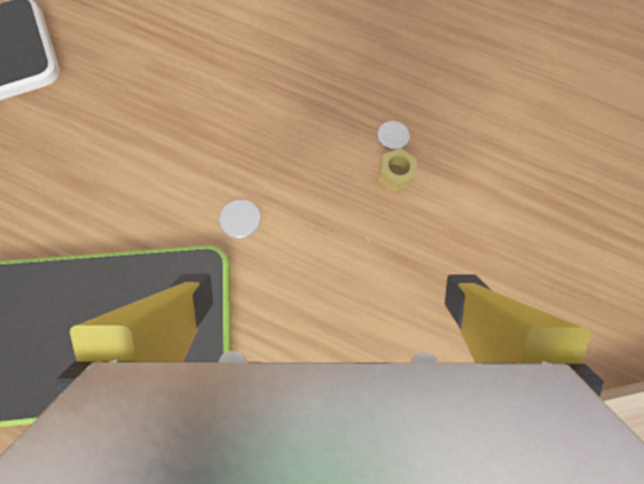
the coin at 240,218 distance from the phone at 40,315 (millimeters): 103
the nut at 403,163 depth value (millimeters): 207
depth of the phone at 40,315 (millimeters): 173
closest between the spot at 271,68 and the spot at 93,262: spot at 93,262
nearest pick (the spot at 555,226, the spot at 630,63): spot at 555,226
